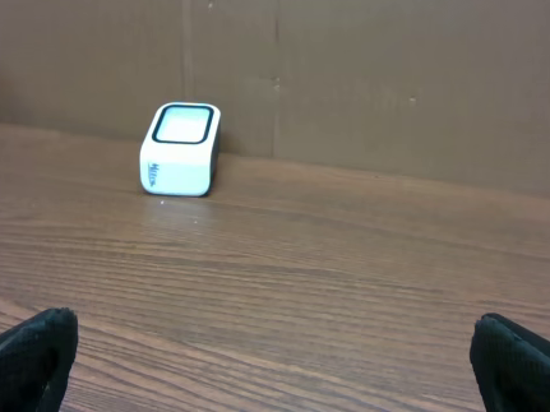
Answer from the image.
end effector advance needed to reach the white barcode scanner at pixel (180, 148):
0.42 m
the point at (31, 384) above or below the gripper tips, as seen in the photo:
Below
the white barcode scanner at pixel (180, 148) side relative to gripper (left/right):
Left
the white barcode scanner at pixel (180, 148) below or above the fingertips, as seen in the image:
Above
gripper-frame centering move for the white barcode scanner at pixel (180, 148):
Left 0.12 m; down 0.11 m
